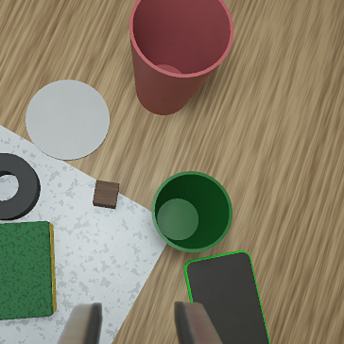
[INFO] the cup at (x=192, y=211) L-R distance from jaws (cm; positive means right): 6
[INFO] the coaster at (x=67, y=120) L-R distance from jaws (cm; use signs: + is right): -8
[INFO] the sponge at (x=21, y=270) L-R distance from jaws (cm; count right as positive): -11
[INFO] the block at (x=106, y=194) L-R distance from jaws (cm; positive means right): -3
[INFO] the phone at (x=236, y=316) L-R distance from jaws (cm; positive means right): 11
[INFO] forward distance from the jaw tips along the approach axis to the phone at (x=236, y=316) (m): 0.26
